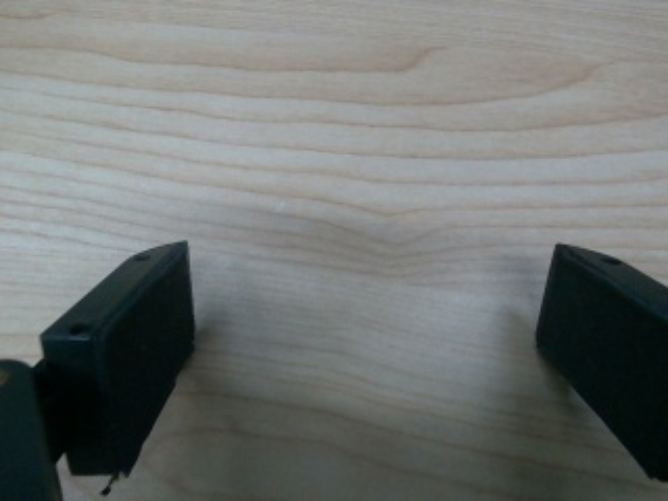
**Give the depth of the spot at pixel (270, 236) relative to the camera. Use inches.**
approximately 4.5 in

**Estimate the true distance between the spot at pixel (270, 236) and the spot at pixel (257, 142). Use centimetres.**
approximately 3.1 cm

